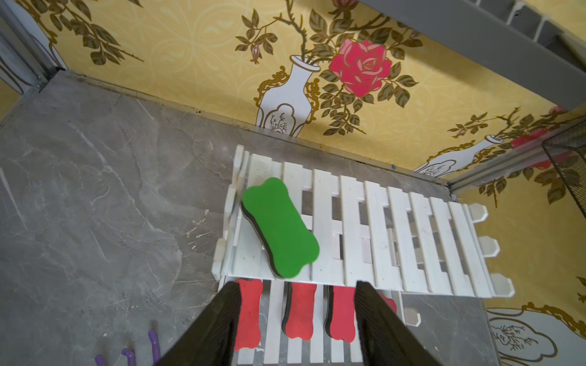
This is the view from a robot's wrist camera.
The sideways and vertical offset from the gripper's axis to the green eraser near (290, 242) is 0.3 cm to the left and 2.3 cm down.
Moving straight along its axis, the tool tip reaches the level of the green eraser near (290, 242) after 5.5 cm.
